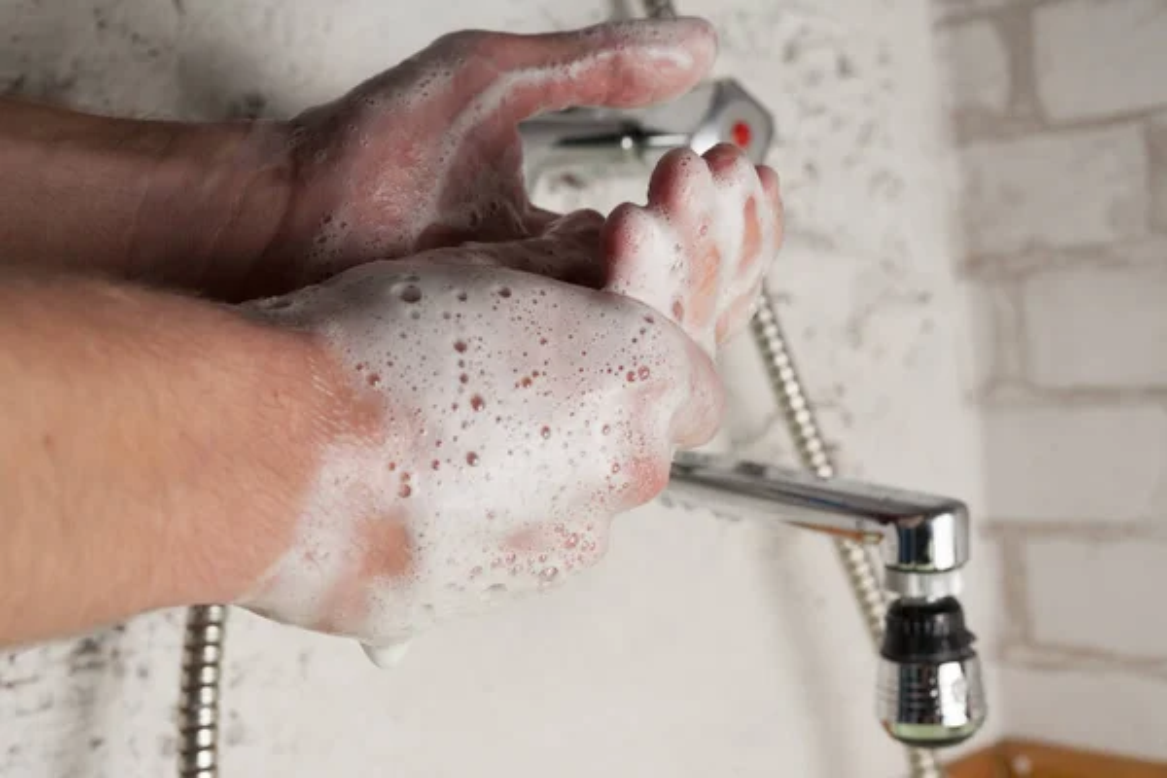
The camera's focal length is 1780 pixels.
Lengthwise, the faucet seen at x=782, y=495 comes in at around 270 mm.
